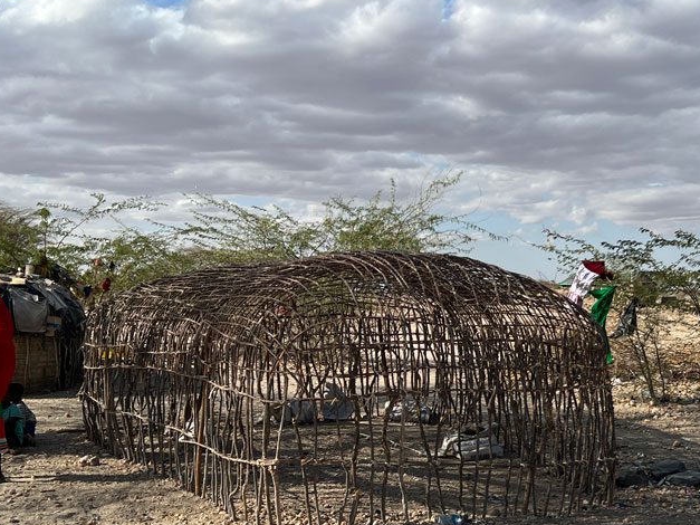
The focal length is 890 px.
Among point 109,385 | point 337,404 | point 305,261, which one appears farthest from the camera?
point 109,385

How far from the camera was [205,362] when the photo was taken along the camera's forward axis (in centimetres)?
705

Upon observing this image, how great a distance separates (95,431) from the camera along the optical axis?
9.59 meters

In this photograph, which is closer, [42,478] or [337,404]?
[337,404]

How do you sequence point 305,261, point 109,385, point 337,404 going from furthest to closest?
point 109,385
point 305,261
point 337,404

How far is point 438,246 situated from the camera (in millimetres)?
14753

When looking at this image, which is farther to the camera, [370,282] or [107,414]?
[107,414]

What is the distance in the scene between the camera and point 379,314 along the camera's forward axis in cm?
735

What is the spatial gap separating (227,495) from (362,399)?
148 centimetres

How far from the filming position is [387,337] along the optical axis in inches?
251

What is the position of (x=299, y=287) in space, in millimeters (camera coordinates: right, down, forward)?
(-374, 198, 6818)

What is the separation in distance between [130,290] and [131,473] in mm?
2036

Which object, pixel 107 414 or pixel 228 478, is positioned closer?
pixel 228 478

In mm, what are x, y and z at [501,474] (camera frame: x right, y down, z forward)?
(1343, 1875, 7639)

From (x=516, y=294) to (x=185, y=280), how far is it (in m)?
3.41

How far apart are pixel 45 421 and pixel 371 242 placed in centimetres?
603

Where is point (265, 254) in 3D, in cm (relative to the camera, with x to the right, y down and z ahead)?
(-145, -12, 1574)

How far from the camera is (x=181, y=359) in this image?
300 inches

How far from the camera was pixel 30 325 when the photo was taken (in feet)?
43.3

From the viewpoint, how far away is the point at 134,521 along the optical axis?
688 centimetres

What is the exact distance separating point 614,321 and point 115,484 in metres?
10.2

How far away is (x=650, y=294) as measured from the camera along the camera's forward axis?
36.7 ft

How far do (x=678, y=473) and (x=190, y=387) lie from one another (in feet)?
14.1
